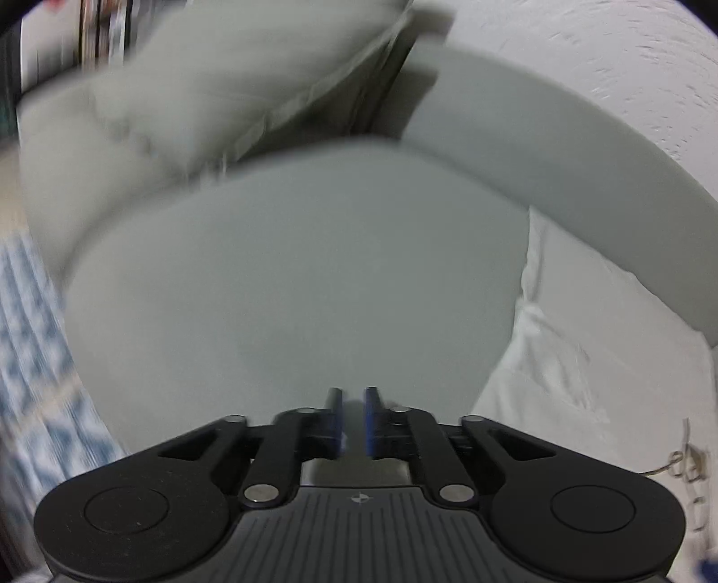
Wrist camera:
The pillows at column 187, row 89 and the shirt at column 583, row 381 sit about 0.619 m from each other.
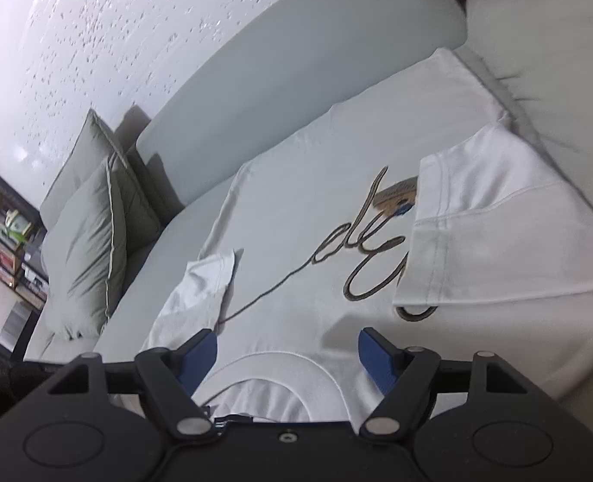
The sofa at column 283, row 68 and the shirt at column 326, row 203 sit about 0.374 m from each other.
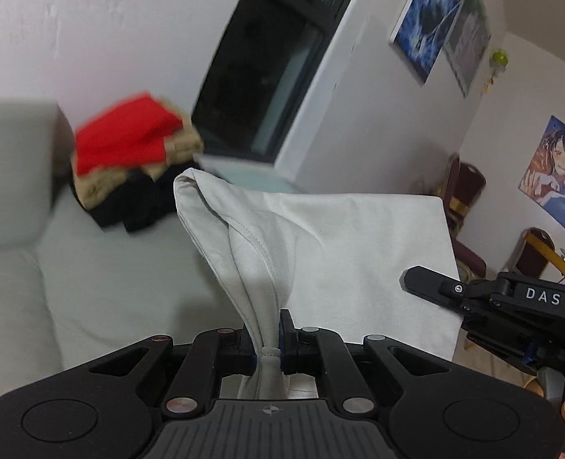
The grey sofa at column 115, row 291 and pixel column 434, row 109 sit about 2.220 m from each other.
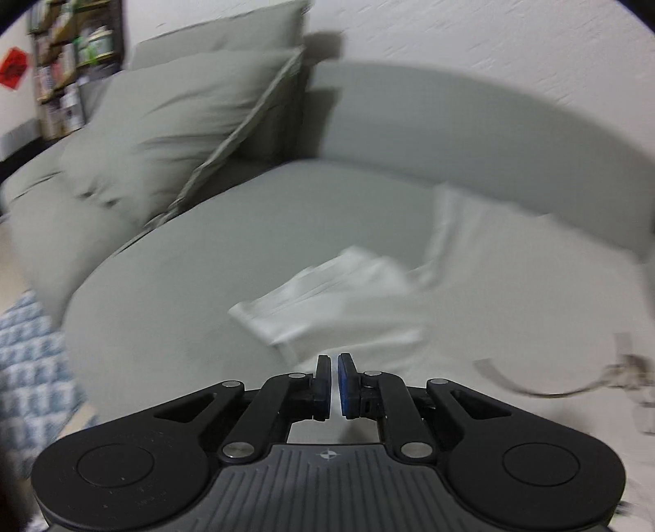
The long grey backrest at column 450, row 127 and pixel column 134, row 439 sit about 0.638 m from each other.
